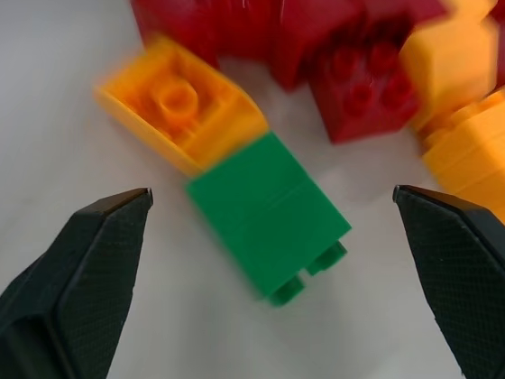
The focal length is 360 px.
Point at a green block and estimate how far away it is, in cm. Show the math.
Position in the image: (272, 217)
Endpoints: (225, 161), (316, 273)
Span in the image = sqrt((316 - 225)^2 + (273 - 161)^2) = 144 px
Actual span: about 4.9 cm
Depth = focal length * actual span / span in the image = 360 * 4.9 / 144 = 12.3 cm
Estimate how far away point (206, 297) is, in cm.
11.9
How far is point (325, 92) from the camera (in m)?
0.143
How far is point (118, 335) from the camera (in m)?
0.077
